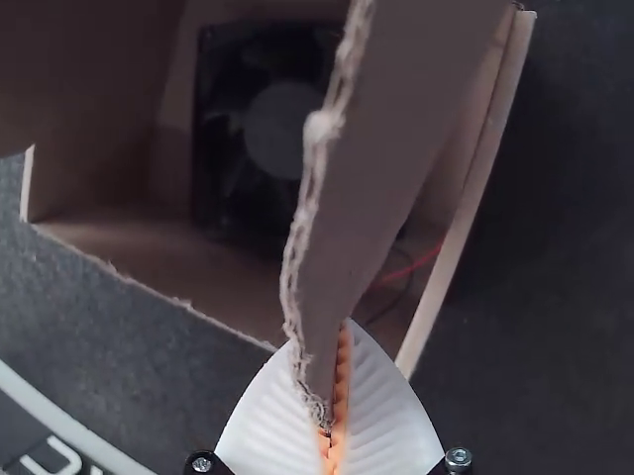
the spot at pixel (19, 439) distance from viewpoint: 37.8 cm
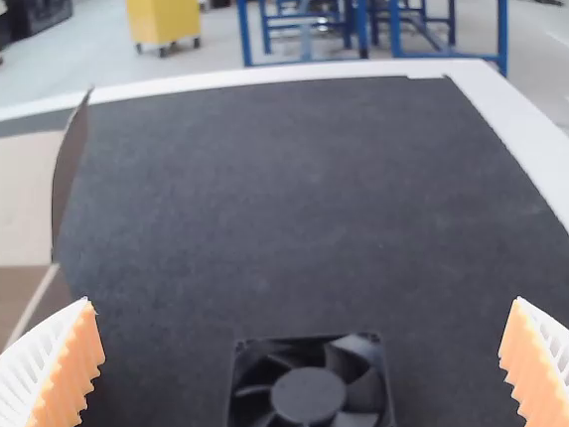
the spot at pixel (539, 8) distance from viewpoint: 589.2 cm
